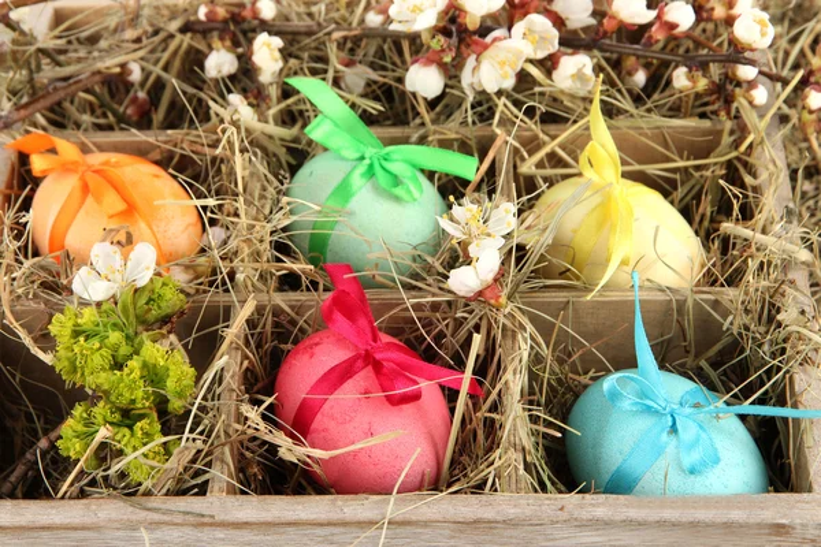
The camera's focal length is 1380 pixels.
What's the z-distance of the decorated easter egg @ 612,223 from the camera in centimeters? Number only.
44
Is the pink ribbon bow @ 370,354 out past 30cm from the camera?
yes
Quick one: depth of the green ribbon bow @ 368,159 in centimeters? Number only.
45
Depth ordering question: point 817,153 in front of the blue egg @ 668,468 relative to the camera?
no
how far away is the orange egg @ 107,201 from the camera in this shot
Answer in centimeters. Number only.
44
